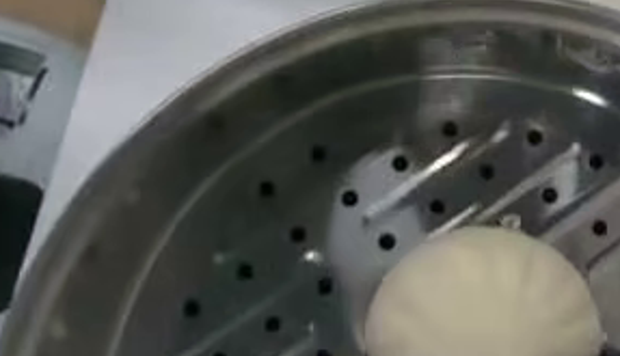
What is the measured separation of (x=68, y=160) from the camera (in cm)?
47.2

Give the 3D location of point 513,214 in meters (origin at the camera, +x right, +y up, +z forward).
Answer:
(0.082, -0.015, 0.280)

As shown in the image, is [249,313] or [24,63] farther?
[24,63]

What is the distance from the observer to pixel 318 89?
0.907 feet

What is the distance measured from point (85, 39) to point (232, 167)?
105.2cm

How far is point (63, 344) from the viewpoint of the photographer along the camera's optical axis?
25.2 cm

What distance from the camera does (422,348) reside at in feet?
0.71

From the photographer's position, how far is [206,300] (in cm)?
28.9

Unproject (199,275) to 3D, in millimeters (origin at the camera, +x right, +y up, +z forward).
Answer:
(-41, -38, 290)

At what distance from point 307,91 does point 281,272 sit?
7.2 centimetres

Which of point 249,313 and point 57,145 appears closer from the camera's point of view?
point 249,313

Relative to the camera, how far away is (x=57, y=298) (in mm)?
236

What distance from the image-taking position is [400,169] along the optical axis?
11.46 inches

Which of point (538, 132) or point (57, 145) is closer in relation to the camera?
point (538, 132)

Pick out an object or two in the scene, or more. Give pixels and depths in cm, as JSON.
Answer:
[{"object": "baozi", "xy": [478, 329], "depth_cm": 21.1}]

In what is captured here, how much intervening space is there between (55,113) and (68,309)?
0.83m

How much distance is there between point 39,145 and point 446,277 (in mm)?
880

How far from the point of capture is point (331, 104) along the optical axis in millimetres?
293
